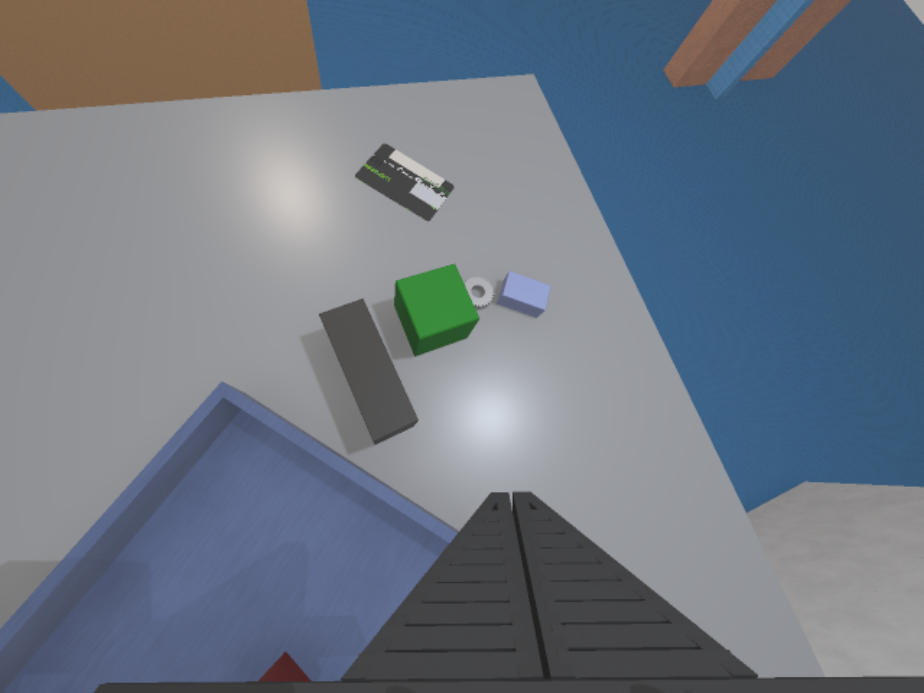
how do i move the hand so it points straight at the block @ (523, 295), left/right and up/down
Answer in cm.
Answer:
right by 4.0, up by 0.7
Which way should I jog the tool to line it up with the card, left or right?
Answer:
left
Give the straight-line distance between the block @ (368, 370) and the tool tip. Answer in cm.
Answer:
18.3
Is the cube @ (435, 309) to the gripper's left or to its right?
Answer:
left
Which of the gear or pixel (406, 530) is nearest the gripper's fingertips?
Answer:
pixel (406, 530)
